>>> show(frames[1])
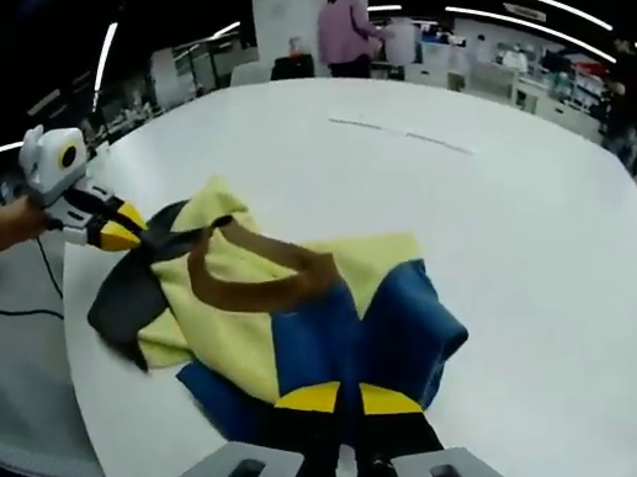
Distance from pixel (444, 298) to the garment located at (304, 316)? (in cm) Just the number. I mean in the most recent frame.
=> 10
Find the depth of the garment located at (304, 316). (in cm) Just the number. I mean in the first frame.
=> 13
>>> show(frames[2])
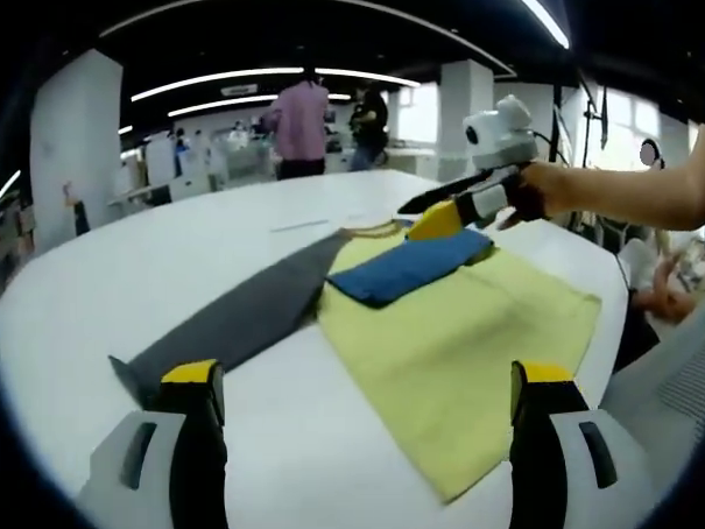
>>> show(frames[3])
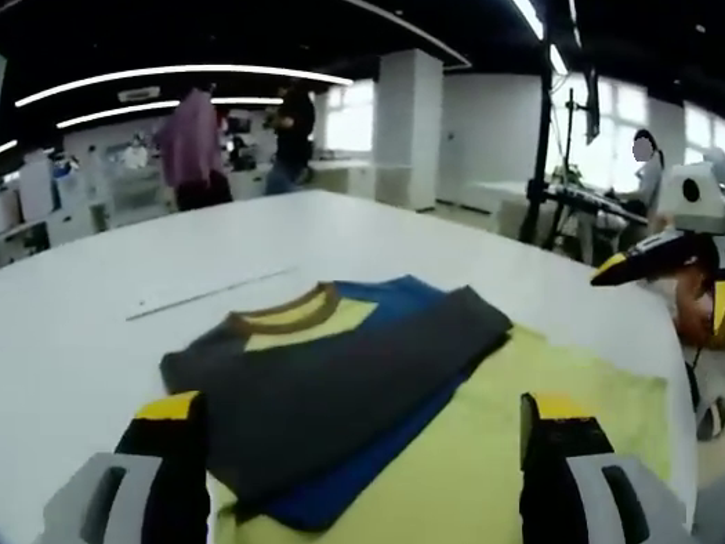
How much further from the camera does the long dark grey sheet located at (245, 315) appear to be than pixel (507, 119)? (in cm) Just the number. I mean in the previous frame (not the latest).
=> 8
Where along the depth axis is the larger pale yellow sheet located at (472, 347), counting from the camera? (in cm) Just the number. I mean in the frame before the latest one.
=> 21
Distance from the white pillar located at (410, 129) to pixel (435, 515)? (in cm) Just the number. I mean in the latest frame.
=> 457
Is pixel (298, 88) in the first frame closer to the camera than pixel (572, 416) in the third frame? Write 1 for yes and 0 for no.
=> 0
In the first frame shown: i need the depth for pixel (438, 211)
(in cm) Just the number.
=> 23
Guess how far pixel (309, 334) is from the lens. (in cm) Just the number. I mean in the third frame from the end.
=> 12
